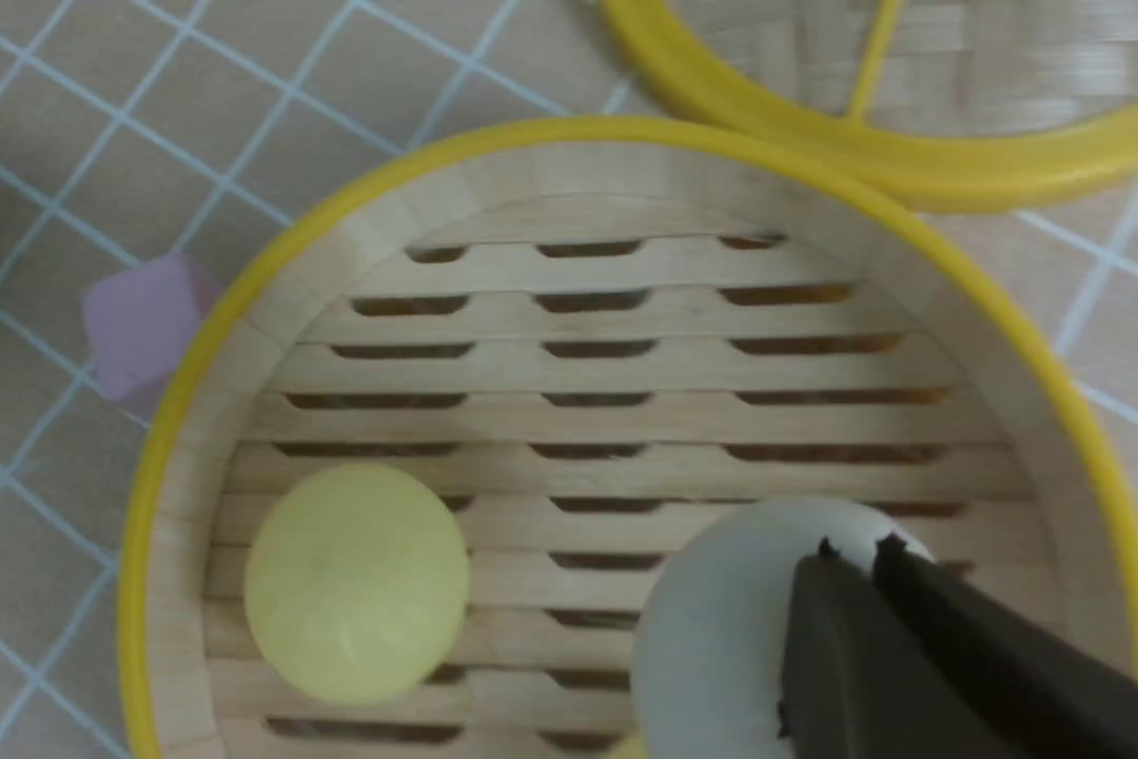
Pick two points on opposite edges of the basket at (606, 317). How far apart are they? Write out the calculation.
True size ~ 20.8 cm
Edges: (137, 476), (1074, 391)
Size in the image = sqrt((1074 - 137)**2 + (476 - 391)**2) = 941 px
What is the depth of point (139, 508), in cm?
21.7
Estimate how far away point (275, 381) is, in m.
0.254
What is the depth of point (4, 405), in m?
0.306
